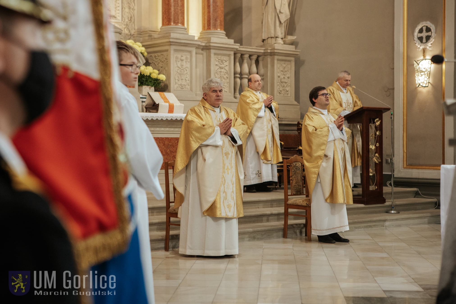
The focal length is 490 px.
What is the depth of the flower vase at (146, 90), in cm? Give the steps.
Endpoints: (138, 90), (154, 90)
Real size ≈ 27.1 cm
Apparent size = 154 - 138 = 16 px
Depth = focal length × real size / apparent size = 490 × 27.1 / 16 = 829.9 cm
